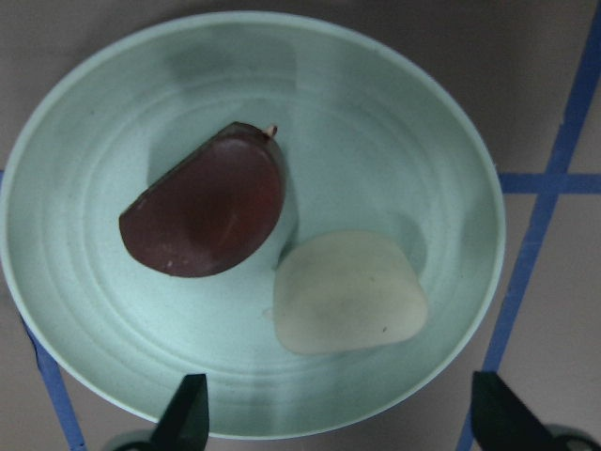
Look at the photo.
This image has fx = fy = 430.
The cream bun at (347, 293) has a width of 5.8 cm.
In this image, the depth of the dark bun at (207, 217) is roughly 14.5 cm.
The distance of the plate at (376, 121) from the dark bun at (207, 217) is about 7.5 cm.
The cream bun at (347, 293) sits 16.3 cm from the camera.
